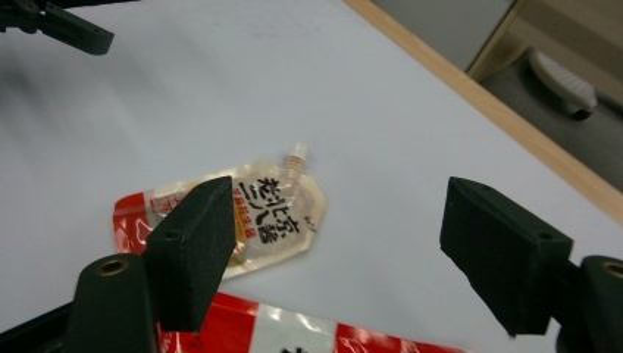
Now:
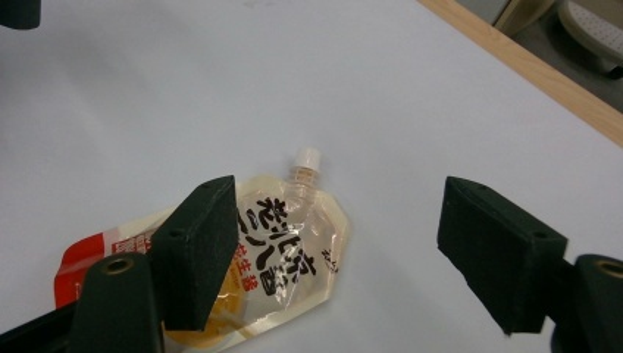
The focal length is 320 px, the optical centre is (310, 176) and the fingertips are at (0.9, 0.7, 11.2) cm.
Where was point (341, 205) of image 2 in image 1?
[321, 186]
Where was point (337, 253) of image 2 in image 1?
[316, 219]
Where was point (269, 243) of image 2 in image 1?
[266, 208]
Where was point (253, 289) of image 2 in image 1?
[252, 237]
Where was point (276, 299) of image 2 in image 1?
[269, 247]
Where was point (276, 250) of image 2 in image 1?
[271, 214]
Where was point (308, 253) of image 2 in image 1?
[294, 218]
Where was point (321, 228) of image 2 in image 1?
[304, 201]
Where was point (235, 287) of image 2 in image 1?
[240, 234]
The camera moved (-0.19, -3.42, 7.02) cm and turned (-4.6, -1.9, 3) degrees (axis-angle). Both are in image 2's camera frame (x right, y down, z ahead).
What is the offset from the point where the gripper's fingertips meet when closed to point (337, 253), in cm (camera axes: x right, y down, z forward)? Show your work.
Same point in image 1: (316, 219)
Lens distortion: small
Without the rotation = (316, 219) rotated by (4.6, 1.9, -3) degrees = (328, 192)
Disparity in y = 192 - 253 = -61 px
Pixels from centre = 192 - 176 = 16 px
Depth = (focal length × move down - pixels from centre × move ahead) / disparity = (320 × (-3.42) - 16 × 7.02) / (-61) = (-1094.4 - 112.32) / (-61) = -1206.72 / (-61) = 19.8 cm
Right of the camera = (x - centre x) × depth / focal length = (337 - 310) × 19.8 / 320 = 1.7 cm
Down from the camera = (y - centre y) × depth / focal length = (253 - 176) × 19.8 / 320 = 4.8 cm
Offset = (right, down, depth) - fingertips = (1.7, 4.8, 19.8) - (0.9, 0.7, 11.2) = (0.8, 4.1, 8.6) cm
Would closing now pinch that exact spot? no
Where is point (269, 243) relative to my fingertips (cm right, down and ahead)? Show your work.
Same point in image 1: (266, 208)
Lens distortion: small
Without the rotation = (266, 208) rotated by (4.6, 1.9, -3) degrees = (278, 184)
Disparity in y = 184 - 243 = -59 px
Pixels from centre = 184 - 176 = 8 px
Depth = (focal length × move down - pixels from centre × move ahead) / disparity = (320 × (-3.42) - 8 × 7.02) / (-59) = (-1094.4 - 56.16) / (-59) = -1150.56 / (-59) = 19.5 cm
Right of the camera = (x - centre x) × depth / focal length = (269 - 310) × 19.5 / 320 = -2.5 cm
Down from the camera = (y - centre y) × depth / focal length = (243 - 176) × 19.5 / 320 = 4.1 cm
Offset = (right, down, depth) - fingertips = (-2.5, 4.1, 19.5) - (0.9, 0.7, 11.2) = (-3.4, 3.4, 8.3) cm
Would closing now pinch that exact spot? no
